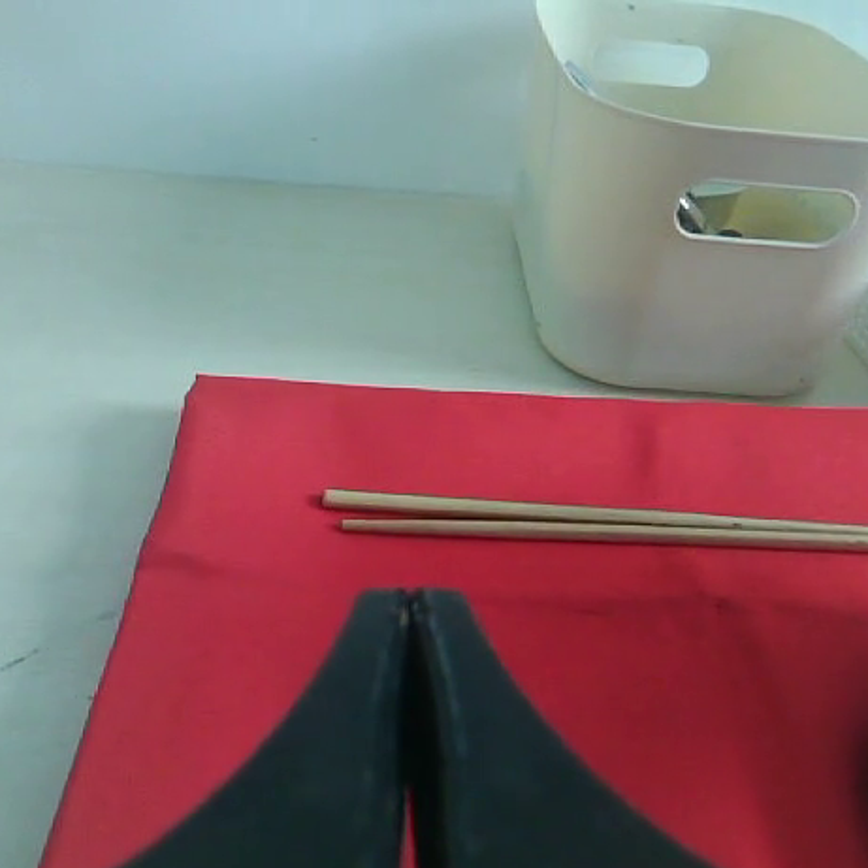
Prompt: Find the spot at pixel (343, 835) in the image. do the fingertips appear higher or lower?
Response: In the image, the fingertips appear higher than the spot at pixel (343, 835).

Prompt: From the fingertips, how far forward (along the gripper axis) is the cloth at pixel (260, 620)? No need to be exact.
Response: Looking down the gripper's axis, the fingertips are behind the cloth at pixel (260, 620) by 17 cm.

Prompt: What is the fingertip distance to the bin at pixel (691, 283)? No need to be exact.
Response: The gap from the gripper tips to the bin at pixel (691, 283) is around 35 cm.

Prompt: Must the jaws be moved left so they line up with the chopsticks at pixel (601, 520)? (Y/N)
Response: N.

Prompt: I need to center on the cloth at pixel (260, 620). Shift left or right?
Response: Measured against the claw, the cloth at pixel (260, 620) lies left.

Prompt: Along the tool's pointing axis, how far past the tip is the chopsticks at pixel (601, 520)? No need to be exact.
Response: The chopsticks at pixel (601, 520) lies ahead of the gripper tips, along the gripper axis, by 24 cm.

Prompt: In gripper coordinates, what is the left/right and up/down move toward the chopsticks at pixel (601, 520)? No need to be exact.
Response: The alignment correction needed for the chopsticks at pixel (601, 520) in gripper coordinates is 8 cm to the right and 10 cm down.

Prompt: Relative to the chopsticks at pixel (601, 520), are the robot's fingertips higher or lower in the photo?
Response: The robot's fingertips are lower in the photo.

